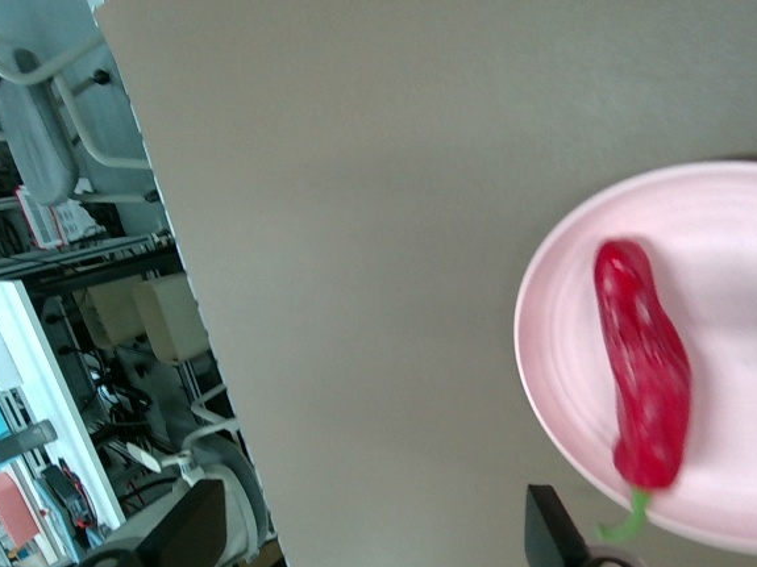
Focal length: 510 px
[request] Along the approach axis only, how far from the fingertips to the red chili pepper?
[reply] 8.6 centimeters
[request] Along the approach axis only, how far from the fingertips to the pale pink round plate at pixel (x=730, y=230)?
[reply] 7.5 centimeters
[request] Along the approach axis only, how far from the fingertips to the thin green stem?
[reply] 11.6 centimeters
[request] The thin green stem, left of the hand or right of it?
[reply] Right
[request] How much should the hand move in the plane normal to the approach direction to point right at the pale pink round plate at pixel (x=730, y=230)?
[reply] 15.6 centimeters to the right, then 9.7 centimeters up
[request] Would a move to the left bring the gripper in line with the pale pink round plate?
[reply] No
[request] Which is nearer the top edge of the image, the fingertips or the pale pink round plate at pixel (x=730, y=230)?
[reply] The pale pink round plate at pixel (x=730, y=230)
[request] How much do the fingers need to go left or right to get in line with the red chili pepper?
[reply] 12.7 centimeters to the right
